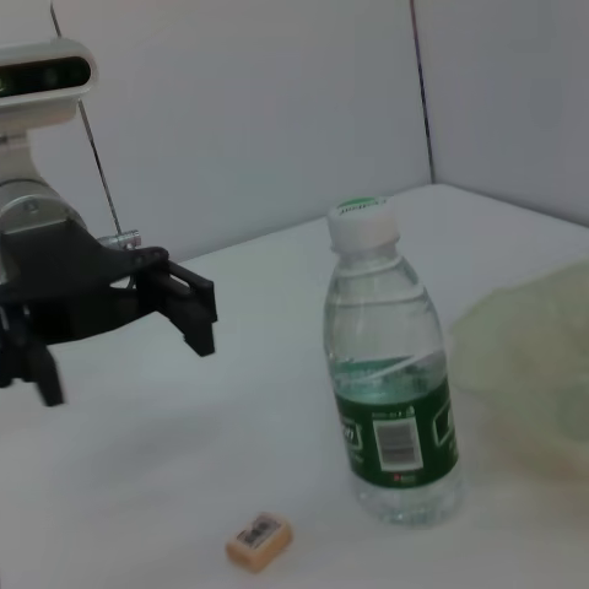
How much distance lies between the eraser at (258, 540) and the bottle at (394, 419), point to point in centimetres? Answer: 10 cm
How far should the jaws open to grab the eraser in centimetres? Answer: 2 cm
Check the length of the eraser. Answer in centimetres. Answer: 4 cm
